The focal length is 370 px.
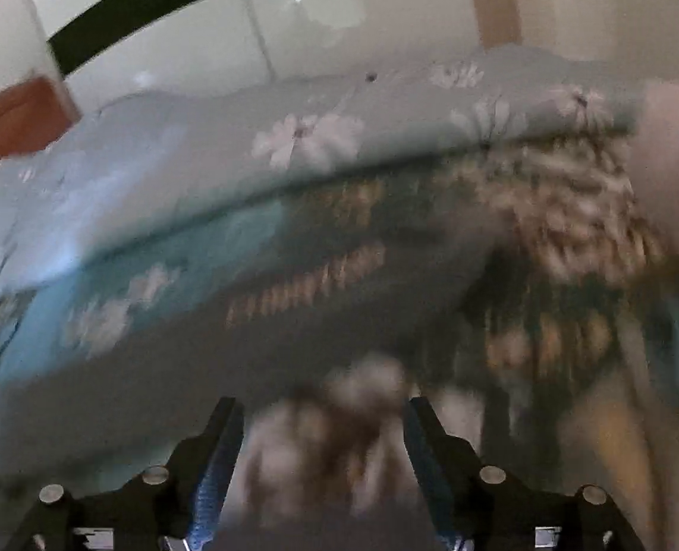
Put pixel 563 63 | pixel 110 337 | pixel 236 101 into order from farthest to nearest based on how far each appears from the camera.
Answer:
pixel 236 101 → pixel 563 63 → pixel 110 337

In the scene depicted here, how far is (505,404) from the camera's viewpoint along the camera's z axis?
20.6 centimetres

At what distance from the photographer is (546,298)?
262 millimetres

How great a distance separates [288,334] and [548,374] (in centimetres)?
20.8

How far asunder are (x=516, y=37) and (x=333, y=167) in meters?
1.83

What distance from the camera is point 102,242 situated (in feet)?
1.81

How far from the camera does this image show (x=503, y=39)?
4.871 ft

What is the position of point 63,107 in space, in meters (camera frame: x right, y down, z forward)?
(-1.314, -0.872, 1.263)

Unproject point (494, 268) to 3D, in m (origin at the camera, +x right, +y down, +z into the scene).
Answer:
(0.137, -0.008, 0.302)

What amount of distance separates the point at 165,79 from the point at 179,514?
1.92 meters

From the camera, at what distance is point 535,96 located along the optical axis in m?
0.48

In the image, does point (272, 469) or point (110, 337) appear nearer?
point (272, 469)

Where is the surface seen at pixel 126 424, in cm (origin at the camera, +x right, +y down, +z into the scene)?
(-18.8, 12.8, 26.2)

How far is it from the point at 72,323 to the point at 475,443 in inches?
21.60

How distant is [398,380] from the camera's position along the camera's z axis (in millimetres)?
242

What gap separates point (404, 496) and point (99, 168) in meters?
1.11

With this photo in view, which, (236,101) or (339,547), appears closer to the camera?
(339,547)

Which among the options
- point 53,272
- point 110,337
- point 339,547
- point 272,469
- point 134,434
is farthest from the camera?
point 53,272

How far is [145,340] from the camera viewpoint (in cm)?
35.1

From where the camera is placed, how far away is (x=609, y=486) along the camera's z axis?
0.12m

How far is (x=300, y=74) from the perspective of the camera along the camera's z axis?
5.059 feet

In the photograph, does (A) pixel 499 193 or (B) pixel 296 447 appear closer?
(B) pixel 296 447

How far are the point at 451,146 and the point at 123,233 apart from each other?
1.795 ft
